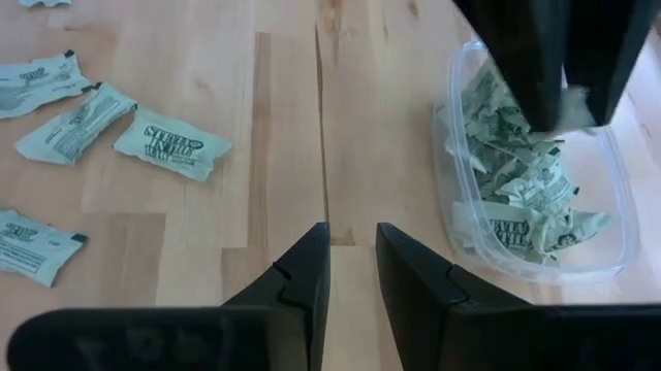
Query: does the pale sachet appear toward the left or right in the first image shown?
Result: Left.
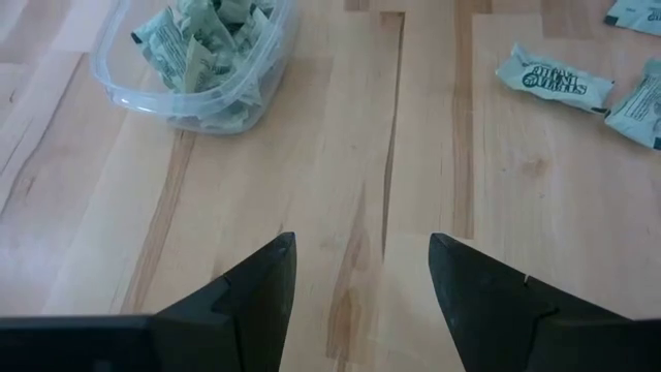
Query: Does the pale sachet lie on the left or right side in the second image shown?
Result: Right.
